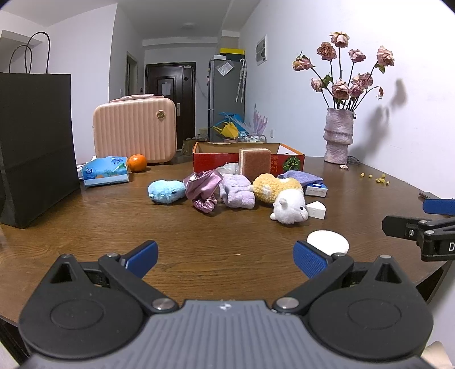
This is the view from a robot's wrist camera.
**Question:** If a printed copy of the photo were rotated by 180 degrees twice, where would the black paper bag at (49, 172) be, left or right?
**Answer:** left

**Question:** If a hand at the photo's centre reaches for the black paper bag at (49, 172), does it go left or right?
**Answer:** left

